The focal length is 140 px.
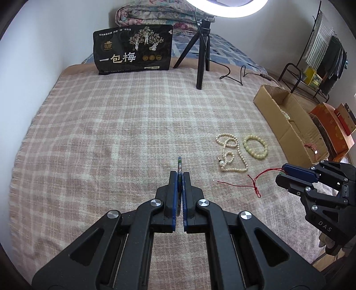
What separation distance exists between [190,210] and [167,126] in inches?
7.59

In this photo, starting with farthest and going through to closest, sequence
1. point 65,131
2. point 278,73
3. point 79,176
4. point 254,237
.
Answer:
1. point 278,73
2. point 65,131
3. point 79,176
4. point 254,237

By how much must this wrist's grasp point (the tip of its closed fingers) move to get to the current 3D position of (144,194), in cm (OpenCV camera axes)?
(-4.9, 4.0, 4.9)

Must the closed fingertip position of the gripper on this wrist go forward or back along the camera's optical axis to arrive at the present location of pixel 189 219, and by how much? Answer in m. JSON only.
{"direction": "back", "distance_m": 0.061}

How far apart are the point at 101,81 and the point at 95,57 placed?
0.08 m

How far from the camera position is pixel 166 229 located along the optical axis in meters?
0.07

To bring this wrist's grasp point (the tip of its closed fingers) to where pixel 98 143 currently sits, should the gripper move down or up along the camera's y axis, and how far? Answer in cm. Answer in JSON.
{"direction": "up", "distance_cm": 3.1}

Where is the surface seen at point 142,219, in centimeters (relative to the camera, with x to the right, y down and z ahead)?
(-1.9, 4.2, 6.3)

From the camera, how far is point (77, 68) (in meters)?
0.35

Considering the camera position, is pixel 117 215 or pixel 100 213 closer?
pixel 117 215

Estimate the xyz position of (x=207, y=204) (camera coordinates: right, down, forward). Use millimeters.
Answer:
(18, 39, 76)

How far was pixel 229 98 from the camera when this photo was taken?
1.115 feet

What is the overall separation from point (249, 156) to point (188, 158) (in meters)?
0.12

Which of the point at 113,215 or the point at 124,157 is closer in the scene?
the point at 113,215

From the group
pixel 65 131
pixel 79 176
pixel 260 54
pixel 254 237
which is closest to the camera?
pixel 254 237

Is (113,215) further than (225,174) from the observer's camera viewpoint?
No

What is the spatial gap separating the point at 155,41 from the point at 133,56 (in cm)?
7.6

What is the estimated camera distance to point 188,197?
85 mm

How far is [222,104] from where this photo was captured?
31.6 centimetres

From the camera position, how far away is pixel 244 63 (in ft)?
2.02

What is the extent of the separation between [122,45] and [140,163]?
13.11 inches

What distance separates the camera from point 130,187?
0.595 ft

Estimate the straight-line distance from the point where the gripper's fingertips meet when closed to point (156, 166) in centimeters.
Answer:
8.4

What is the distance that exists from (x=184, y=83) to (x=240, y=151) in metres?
0.23

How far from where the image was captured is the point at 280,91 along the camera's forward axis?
0.34 metres

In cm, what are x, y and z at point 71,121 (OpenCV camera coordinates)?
(-23.2, -4.2, 22.7)

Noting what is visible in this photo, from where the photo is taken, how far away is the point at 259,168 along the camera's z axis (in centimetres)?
22.5
